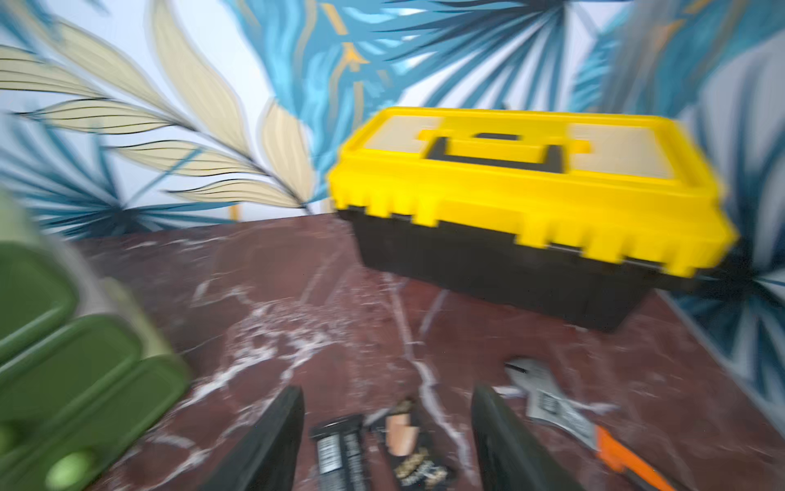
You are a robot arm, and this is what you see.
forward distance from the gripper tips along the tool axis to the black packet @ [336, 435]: 97 millimetres
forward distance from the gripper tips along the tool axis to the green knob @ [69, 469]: 76 millimetres
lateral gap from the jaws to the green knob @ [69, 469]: 294 millimetres left
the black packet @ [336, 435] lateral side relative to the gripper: left
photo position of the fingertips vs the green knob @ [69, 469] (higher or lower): higher
